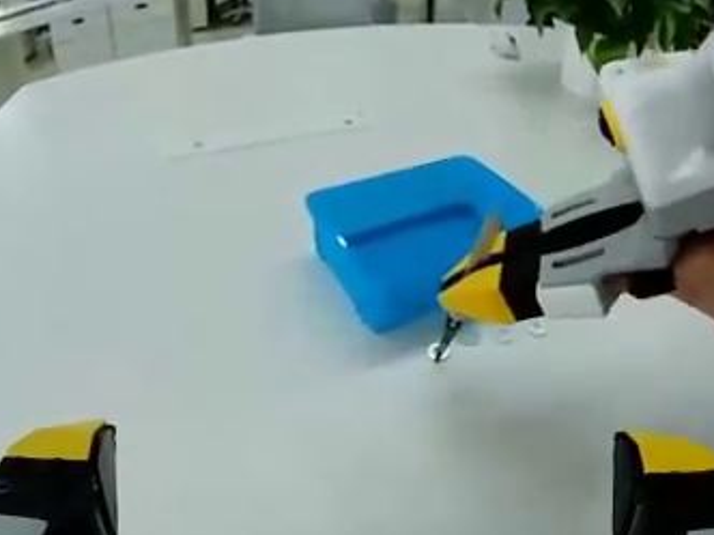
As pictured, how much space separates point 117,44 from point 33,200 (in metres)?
2.147

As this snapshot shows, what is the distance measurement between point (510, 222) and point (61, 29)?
8.570 ft

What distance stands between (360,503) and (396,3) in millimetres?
3931

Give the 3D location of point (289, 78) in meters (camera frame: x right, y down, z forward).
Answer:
(-0.117, -0.318, 0.717)

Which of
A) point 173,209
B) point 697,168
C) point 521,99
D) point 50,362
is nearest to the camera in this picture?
point 697,168

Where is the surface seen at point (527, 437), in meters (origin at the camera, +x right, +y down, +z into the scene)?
(0.104, 0.108, 0.256)

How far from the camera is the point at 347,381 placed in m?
0.293

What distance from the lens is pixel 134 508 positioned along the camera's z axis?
0.218 meters

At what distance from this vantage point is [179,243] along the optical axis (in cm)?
39.6

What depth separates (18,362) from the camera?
0.284 meters

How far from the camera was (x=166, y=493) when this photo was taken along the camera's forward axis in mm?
228

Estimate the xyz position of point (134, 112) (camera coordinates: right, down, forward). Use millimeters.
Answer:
(-358, -236, 631)

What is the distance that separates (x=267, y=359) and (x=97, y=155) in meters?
0.420

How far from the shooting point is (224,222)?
420 millimetres

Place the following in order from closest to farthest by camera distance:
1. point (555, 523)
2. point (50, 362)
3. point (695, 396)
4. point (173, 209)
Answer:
point (555, 523) → point (695, 396) → point (50, 362) → point (173, 209)

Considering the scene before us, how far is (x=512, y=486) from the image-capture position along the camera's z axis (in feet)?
0.762

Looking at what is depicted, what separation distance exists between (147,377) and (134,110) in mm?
520

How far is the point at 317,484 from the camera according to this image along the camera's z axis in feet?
0.783

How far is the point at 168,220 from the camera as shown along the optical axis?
42.2cm

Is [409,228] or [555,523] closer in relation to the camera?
[555,523]

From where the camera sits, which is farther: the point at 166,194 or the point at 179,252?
the point at 166,194

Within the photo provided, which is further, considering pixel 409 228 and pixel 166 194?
pixel 166 194

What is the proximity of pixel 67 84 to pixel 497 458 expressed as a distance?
3.329 feet
